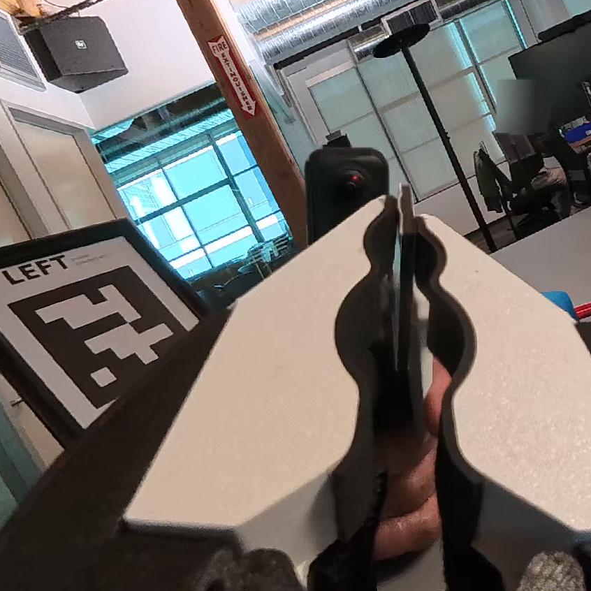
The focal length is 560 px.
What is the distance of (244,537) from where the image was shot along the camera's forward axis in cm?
6.8

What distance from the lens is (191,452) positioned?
78mm

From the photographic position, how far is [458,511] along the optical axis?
75 mm

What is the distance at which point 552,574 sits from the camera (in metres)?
0.06

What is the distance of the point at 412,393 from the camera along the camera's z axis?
21.9 cm

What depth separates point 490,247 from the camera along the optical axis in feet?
12.06
